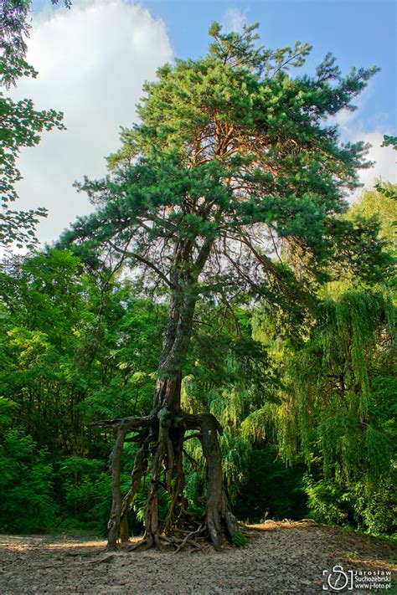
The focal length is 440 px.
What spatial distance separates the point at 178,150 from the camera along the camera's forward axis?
21.7 ft

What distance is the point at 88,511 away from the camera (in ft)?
38.2

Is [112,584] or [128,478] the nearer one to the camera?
[112,584]

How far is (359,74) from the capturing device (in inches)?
259

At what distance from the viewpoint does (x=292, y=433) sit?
7.79 meters

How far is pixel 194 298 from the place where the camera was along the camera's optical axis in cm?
561

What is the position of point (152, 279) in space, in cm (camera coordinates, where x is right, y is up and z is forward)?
(-77, 30, 741)

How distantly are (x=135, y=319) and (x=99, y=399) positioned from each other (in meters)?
2.57

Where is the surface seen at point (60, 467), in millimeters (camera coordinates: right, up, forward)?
(-3861, -4765, 12289)

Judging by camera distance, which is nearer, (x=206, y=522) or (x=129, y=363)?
(x=206, y=522)

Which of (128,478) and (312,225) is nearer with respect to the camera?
(312,225)

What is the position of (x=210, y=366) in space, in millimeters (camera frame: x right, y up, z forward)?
(164, -928, 5926)

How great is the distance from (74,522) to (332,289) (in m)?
8.39

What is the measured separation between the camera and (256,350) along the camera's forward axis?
6.59 meters

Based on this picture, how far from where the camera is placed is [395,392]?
18.2 feet

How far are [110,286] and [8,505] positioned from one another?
6.23 m

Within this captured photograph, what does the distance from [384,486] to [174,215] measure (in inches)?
226

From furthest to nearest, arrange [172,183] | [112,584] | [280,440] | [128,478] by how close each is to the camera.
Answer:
[128,478]
[280,440]
[172,183]
[112,584]

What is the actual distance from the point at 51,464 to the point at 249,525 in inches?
243

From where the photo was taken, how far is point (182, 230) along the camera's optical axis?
5.30 m

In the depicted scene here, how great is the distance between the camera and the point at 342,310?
705 cm

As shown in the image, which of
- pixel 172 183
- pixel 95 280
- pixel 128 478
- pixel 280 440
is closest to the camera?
pixel 172 183

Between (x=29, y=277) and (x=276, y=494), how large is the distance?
7.65 metres
